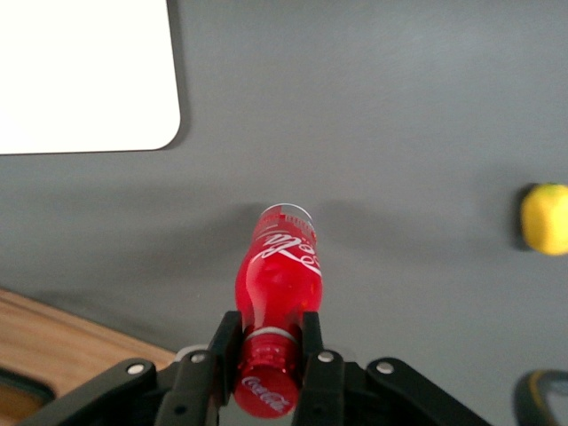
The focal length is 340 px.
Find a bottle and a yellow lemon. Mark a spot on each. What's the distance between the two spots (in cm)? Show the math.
Bottle: at (279, 277), depth ≈ 17.4 cm
Yellow lemon: at (545, 204), depth ≈ 35.0 cm
Gap in the image plane ≈ 27.4 cm
Depth gap = 35.0 - 17.4 = 17.6 cm
Distance = sqrt(gap in the image plane^2 + depth gap^2) = sqrt(27.4^2 + 17.6^2) = 32.6 cm
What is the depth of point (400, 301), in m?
0.43
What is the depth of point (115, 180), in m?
0.38
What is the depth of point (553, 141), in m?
0.37
